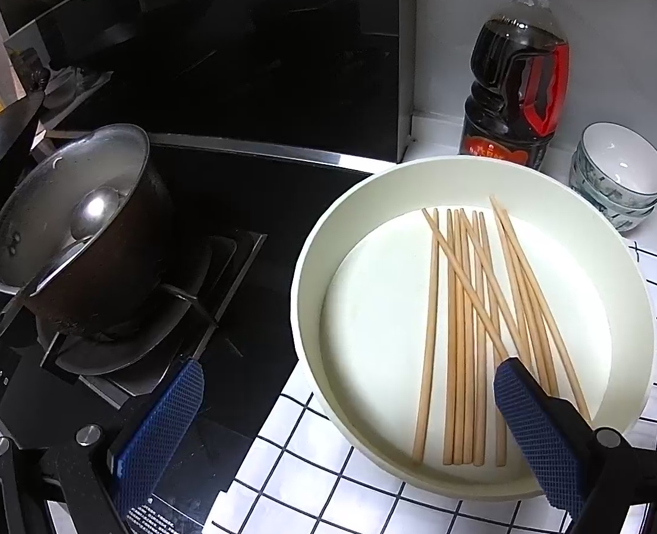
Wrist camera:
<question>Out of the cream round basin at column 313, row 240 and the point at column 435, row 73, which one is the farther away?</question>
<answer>Between the cream round basin at column 313, row 240 and the point at column 435, row 73, the object deeper in the scene is the point at column 435, row 73.</answer>
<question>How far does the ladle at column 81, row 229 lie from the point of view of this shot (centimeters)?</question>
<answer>Along the camera's viewing axis, the ladle at column 81, row 229 is 32.0 centimeters out.</answer>
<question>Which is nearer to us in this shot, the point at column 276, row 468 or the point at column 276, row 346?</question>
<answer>In the comparison between the point at column 276, row 468 and the point at column 276, row 346, the closer to the camera is the point at column 276, row 468.</answer>
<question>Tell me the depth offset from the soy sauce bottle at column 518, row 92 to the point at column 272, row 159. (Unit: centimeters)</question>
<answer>Seen from the camera, the point at column 272, row 159 lies further off than the soy sauce bottle at column 518, row 92 by about 19.6 centimeters.</answer>
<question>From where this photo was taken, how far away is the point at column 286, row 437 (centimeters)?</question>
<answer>Seen from the camera, the point at column 286, row 437 lies at a depth of 25.2 centimeters.</answer>
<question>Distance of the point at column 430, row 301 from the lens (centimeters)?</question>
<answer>From the lens, the point at column 430, row 301 is about 29.8 centimeters away.</answer>
